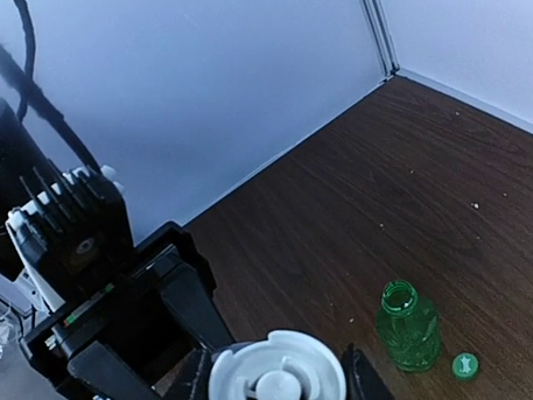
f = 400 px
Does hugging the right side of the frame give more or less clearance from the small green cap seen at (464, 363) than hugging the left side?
Less.
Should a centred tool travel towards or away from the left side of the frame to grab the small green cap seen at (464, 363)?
Away from.
